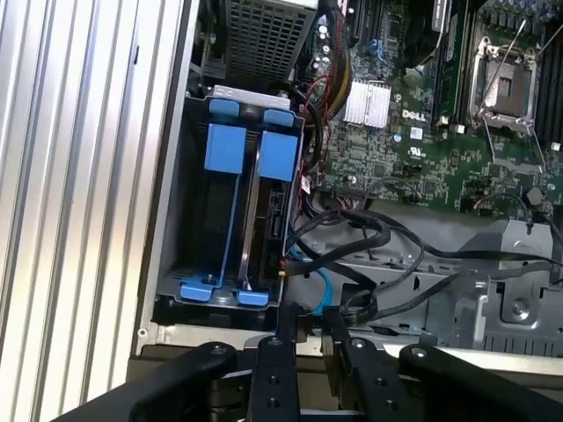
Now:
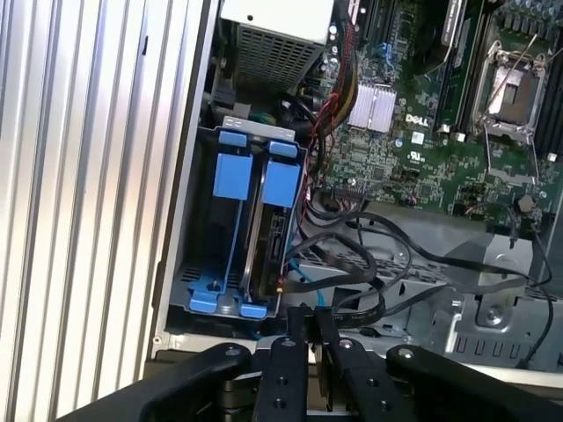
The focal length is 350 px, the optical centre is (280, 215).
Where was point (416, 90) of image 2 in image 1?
[410, 87]
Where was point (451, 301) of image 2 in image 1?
[474, 284]
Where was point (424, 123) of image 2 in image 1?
[421, 118]
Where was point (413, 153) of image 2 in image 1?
[412, 149]
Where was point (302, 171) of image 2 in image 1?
[299, 143]
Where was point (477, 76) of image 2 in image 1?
[469, 71]
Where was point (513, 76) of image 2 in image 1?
[505, 69]
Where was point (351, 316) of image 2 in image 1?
[360, 313]
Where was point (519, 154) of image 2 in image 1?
[521, 146]
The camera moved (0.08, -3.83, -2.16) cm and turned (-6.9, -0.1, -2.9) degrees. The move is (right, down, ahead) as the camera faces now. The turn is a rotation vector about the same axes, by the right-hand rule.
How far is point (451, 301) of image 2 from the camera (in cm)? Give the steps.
In image 1: (474, 284)
Lens distortion: small
With the camera's turn undone = (474, 284) rotated by (6.9, 0.1, 2.9) degrees = (469, 251)
Parallax in y = 251 - 301 = -50 px
Pixels from centre = 251 - 215 = 36 px
Depth = (focal length * move down - pixels from centre * move ahead) / parallax = (350 * (-3.83) - 36 * (-2.16)) / (-50) = (-1340.5 - (-77.76)) / (-50) = -1262.74 / (-50) = 25.3 cm
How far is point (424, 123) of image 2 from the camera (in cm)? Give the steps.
In image 1: (421, 118)
Lens distortion: small
With the camera's turn undone = (421, 118) rotated by (6.9, 0.1, 2.9) degrees = (434, 78)
Parallax in y = 78 - 123 = -45 px
Pixels from centre = 78 - 215 = -137 px
Depth = (focal length * move down - pixels from centre * move ahead) / parallax = (350 * (-3.83) - (-137) * (-2.16)) / (-45) = (-1340.5 - 295.92) / (-45) = -1636.42 / (-45) = 36.4 cm
